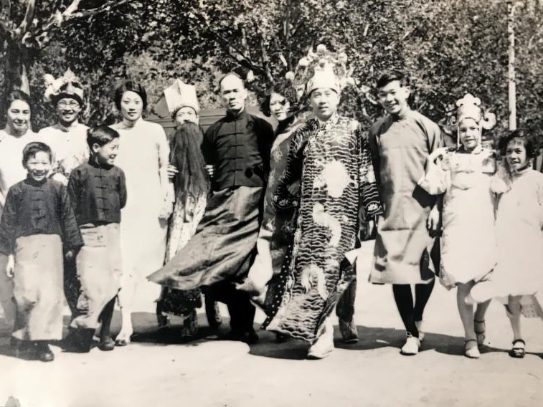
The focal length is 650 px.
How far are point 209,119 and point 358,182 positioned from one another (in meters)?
5.44

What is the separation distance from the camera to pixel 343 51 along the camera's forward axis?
4.90 meters

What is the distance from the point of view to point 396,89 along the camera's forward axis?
4.48 metres

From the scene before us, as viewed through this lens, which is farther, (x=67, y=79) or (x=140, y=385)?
(x=67, y=79)

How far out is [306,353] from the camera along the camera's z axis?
4514 mm

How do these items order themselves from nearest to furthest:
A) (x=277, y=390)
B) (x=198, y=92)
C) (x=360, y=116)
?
(x=277, y=390) < (x=360, y=116) < (x=198, y=92)

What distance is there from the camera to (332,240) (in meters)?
4.43

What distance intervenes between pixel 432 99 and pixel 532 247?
1.34m

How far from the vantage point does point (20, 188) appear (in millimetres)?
4435

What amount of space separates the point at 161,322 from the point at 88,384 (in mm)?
1136

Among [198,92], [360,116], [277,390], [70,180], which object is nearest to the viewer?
[277,390]

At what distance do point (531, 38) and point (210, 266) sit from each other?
286 centimetres

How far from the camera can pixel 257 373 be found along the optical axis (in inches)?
162

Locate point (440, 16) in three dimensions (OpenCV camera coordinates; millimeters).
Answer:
(1266, -1397, 4854)

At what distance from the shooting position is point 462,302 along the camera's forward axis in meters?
4.38

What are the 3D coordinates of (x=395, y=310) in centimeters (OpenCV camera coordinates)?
(105, 90, 547)

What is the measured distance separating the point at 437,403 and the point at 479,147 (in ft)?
5.68

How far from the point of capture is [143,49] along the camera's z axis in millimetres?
5862

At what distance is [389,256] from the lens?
14.7 feet

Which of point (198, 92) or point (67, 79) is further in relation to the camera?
point (198, 92)

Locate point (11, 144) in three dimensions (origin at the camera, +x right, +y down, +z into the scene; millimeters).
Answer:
(-1865, -425, 4637)

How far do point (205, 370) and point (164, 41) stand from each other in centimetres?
311
